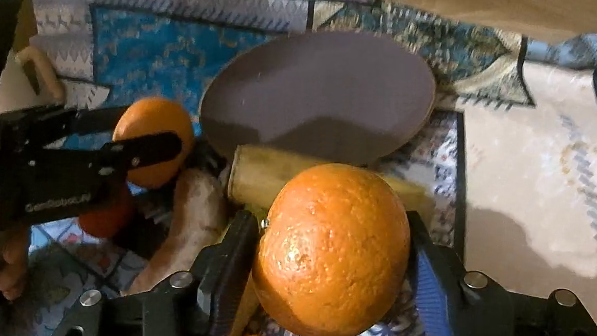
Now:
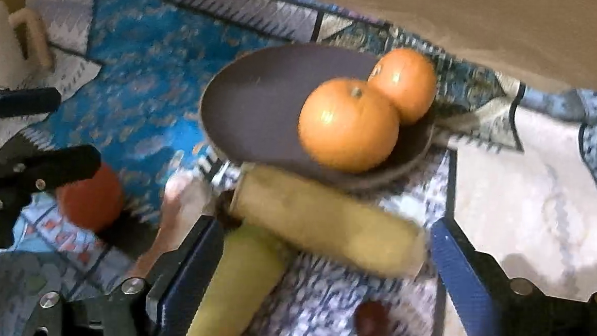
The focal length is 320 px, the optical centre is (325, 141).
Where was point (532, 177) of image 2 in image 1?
[548, 129]
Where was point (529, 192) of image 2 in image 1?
[545, 145]
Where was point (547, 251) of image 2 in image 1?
[571, 204]
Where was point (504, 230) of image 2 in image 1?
[522, 186]
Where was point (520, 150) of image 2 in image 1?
[532, 105]
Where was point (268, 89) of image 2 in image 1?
[268, 82]
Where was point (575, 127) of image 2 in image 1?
[588, 75]
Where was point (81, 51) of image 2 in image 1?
[89, 78]
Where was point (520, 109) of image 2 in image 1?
[527, 64]
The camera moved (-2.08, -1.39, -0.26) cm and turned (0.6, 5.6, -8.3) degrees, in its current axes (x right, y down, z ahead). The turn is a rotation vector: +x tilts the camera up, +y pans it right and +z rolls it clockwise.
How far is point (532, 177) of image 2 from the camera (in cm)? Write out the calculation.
In image 1: (548, 129)
Lens distortion: too large to triangulate
Depth by eye: about 23.6 cm
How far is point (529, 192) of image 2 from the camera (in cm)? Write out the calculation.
In image 1: (545, 145)
Lens distortion: too large to triangulate
Depth by eye: about 22.3 cm
